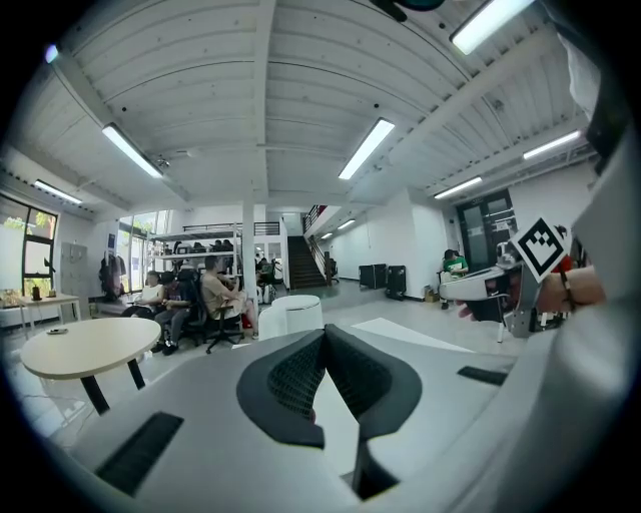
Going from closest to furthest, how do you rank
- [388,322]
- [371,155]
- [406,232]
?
[388,322], [371,155], [406,232]

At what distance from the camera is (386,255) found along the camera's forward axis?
13.244 feet

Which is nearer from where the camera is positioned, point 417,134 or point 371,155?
point 417,134

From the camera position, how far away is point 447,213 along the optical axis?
368.9 centimetres

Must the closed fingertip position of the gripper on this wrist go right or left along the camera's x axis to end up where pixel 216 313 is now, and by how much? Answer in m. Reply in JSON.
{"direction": "left", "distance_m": 1.384}

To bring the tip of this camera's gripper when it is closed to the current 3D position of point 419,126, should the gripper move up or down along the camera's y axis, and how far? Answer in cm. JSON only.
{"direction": "up", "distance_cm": 176.2}

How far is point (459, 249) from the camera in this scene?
3.736 meters

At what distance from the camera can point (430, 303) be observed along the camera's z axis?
9.413 ft

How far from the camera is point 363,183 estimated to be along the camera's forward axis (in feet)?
9.552

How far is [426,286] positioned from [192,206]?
5.679 m

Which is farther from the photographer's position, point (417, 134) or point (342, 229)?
point (342, 229)

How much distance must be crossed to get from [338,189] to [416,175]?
69.89 inches

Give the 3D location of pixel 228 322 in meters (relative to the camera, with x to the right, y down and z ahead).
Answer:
(-1.285, 0.934, 1.812)

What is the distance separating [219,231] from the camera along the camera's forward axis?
7.817ft

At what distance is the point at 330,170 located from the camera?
8.487 feet

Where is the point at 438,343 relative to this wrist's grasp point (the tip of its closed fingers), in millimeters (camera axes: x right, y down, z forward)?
(429, 277, 325)

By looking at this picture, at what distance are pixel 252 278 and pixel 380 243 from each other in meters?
3.471

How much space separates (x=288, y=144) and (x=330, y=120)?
26.57 inches

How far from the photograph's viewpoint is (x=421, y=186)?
3216 mm

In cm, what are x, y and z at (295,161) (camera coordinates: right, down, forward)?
(-41.8, -153.7, 224.2)

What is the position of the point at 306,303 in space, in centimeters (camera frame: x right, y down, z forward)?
(-3.6, 12.1, 37.0)

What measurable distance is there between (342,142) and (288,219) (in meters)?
3.884

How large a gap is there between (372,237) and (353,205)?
4.122ft

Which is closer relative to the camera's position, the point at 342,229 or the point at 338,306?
the point at 338,306

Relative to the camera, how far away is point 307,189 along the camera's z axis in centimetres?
324.1

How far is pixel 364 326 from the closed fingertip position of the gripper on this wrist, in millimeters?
733

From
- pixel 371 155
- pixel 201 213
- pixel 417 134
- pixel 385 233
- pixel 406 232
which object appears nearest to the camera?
pixel 417 134
